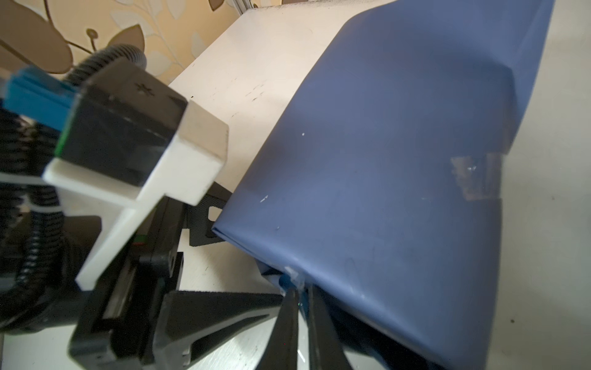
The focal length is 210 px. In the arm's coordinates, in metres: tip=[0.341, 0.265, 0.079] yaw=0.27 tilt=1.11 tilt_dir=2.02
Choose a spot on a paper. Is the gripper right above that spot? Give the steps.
Paper: pixel (399, 160)
Where the gripper would land: (300, 297)
Gap right in the picture: about 0.057 m
Gap up in the picture: about 0.056 m
Picture right, in the arm's axes = (cos(yaw), sin(yaw)) = (cos(0.27), sin(0.27)) = (0.964, 0.267)
Picture up, in the arm's axes = (-sin(yaw), cos(yaw)) = (-0.267, 0.964)
Move = gap right * picture right + gap up * picture up = 0.057 * (0.964, 0.267) + 0.056 * (-0.267, 0.964) = (0.040, 0.069) m
Goal = tip + move = (0.341, 0.265) + (0.040, 0.069) = (0.381, 0.334) m
Length of the move = sqrt(0.040^2 + 0.069^2) = 0.080 m
Lined up (within 0.02 m)? 0.080 >= 0.02, so no
